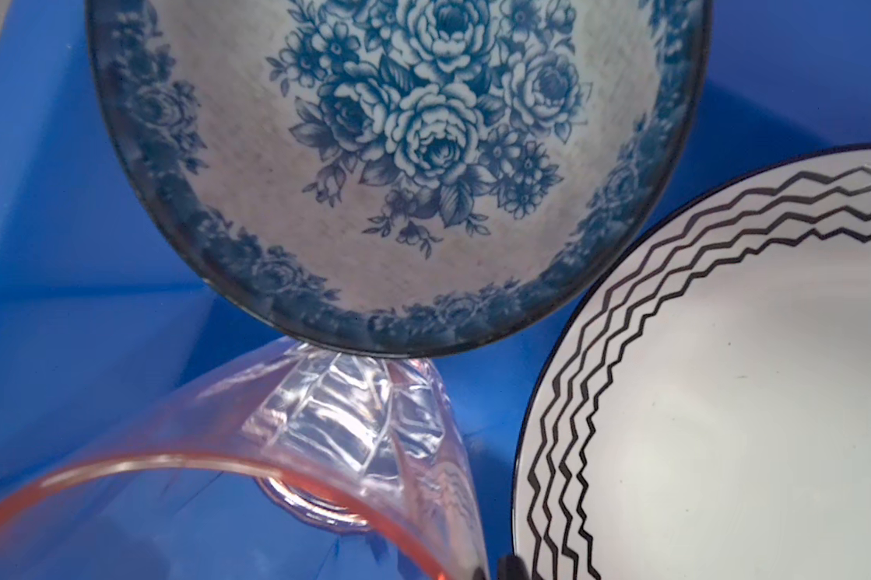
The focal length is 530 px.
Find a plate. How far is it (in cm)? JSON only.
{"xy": [398, 29], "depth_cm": 14.0}
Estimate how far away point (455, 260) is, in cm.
13.3
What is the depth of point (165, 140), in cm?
11.0
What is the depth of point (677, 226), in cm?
15.2
